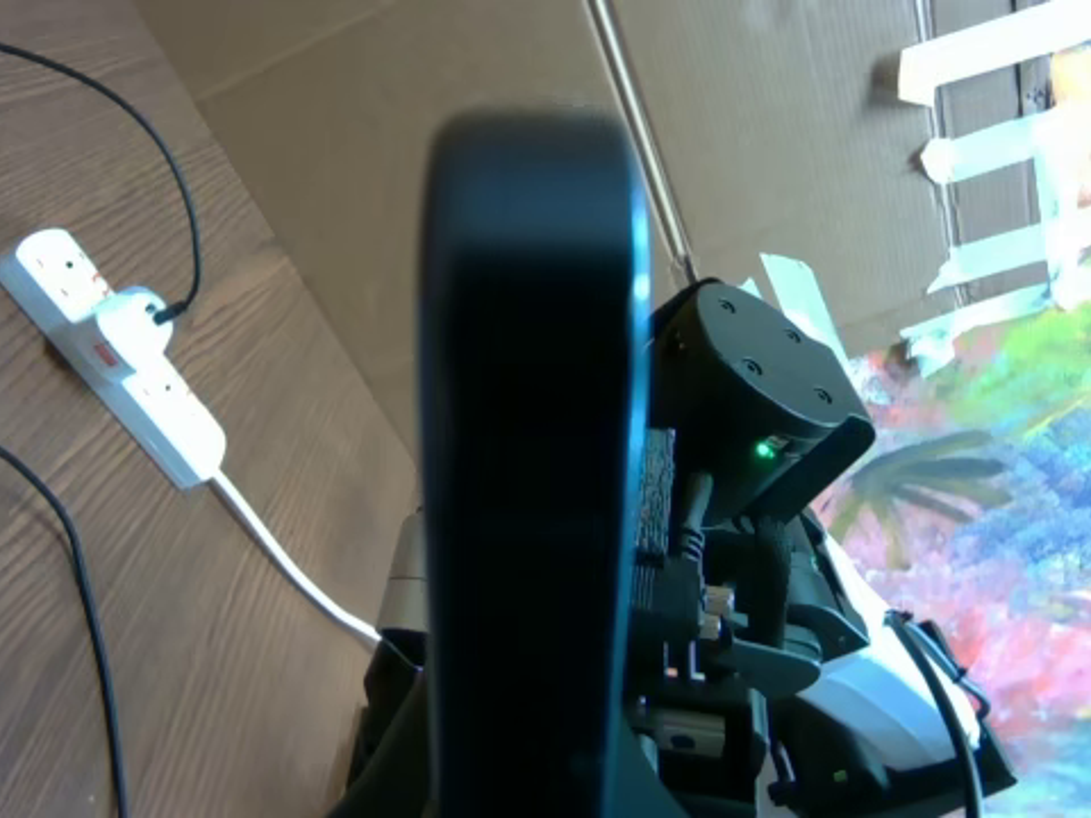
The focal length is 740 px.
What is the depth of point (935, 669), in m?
0.37
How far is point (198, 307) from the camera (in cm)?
67.7
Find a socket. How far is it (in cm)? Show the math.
Pixel: (46, 271)
Endpoints: (32, 235), (221, 453)
Apparent size = √((221 − 32)² + (453 − 235)²) = 289 px
Real size ≈ 20.0 cm
Distance from the camera = focal length × real size ÷ apparent size = 740 × 20.0 ÷ 289 = 51.2 cm
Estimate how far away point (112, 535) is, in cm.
49.4
